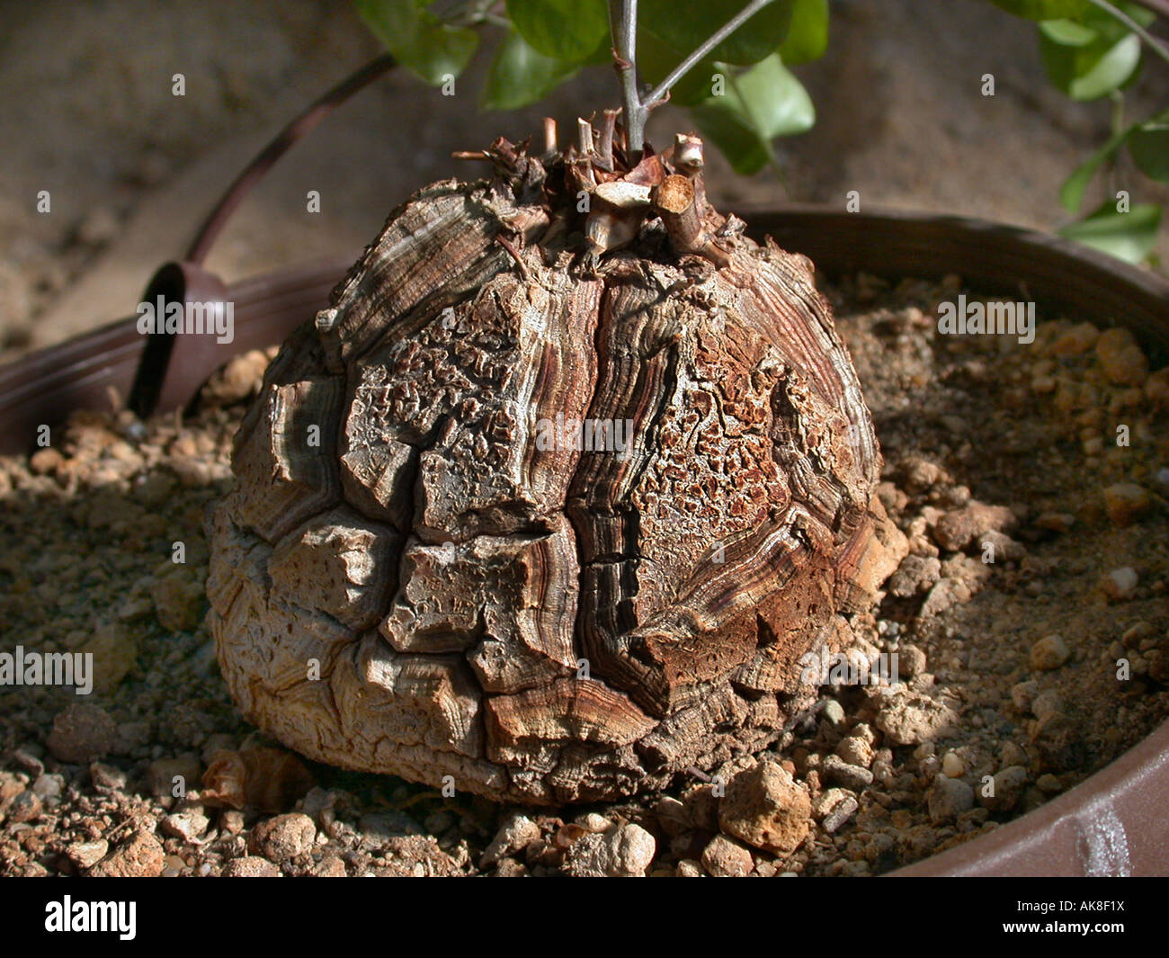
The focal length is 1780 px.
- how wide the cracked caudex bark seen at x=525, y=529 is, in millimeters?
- 107mm.
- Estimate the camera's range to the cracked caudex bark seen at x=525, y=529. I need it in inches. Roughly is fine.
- 10in.
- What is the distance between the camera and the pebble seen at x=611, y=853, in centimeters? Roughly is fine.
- 27cm.
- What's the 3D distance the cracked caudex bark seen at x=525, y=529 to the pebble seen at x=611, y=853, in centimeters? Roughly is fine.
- 5cm.
